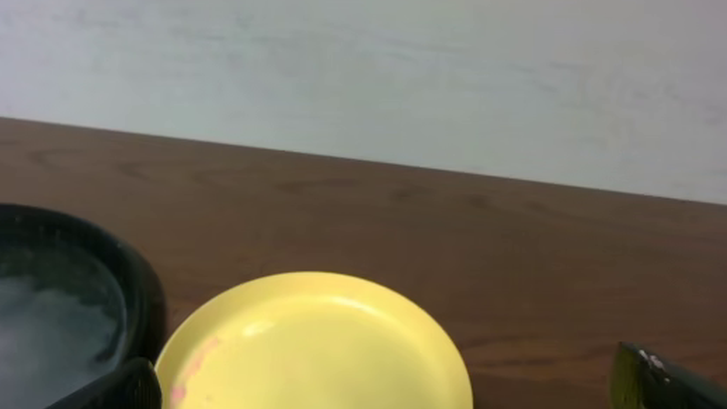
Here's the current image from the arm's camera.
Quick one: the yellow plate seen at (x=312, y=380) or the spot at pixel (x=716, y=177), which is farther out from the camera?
The spot at pixel (x=716, y=177).
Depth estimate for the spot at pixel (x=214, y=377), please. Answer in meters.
0.283 meters.
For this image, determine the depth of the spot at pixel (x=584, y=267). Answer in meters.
I'd say 0.454 meters.
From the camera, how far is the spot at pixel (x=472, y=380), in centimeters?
That's 31.3 centimeters.
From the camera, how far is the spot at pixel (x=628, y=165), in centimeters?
60.8 centimeters from the camera.
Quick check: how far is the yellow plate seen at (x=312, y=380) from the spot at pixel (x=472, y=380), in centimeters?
11.2 centimeters
